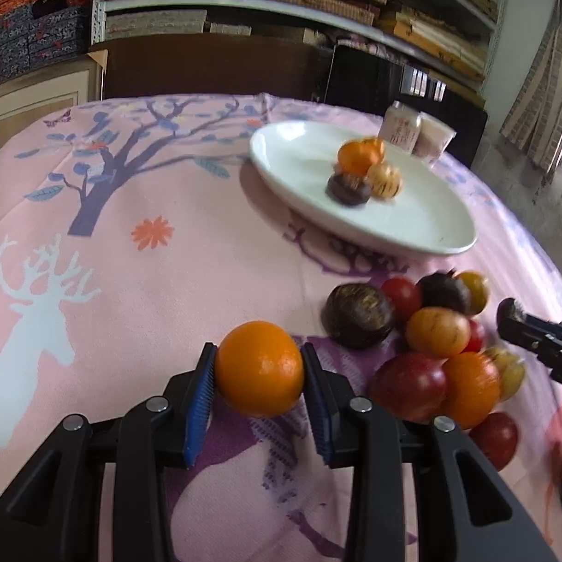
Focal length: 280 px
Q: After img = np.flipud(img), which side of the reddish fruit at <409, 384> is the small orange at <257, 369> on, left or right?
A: Left.
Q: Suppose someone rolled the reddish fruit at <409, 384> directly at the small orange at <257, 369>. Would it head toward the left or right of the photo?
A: Left.
